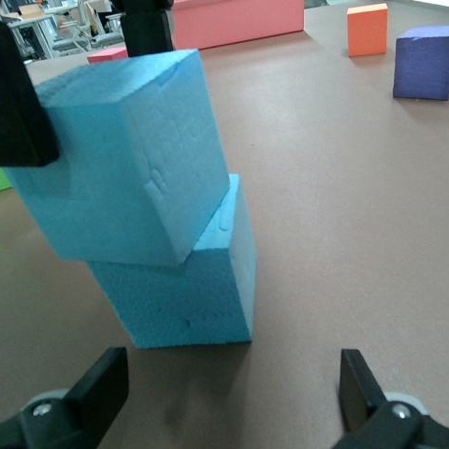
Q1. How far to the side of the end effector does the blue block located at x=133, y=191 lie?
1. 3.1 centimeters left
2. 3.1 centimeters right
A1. 1

